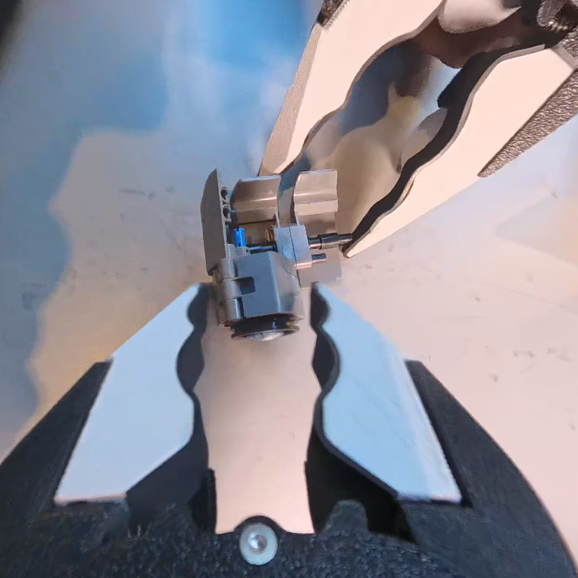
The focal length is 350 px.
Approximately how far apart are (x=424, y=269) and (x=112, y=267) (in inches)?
6.50

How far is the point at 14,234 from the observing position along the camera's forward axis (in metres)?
0.152

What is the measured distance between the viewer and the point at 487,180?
21.8 cm

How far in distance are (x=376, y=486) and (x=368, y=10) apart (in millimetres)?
144

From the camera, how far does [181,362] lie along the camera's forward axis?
89 mm

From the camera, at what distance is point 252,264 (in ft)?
0.435

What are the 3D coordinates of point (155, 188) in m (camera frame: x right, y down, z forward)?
(-0.068, -0.049, 0.171)

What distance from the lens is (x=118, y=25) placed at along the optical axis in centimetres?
17.6

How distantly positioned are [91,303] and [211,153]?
0.314ft

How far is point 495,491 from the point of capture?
63 mm

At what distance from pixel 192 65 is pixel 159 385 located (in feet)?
0.562

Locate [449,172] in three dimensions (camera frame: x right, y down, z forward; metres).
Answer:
(0.065, -0.047, 0.155)

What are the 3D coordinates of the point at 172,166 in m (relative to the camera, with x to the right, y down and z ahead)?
(-0.060, -0.060, 0.174)

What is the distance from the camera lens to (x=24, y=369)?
5.74 inches

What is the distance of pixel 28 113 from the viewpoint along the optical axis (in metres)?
0.160

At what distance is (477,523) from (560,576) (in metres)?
0.011

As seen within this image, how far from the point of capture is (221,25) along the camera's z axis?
18.9 centimetres
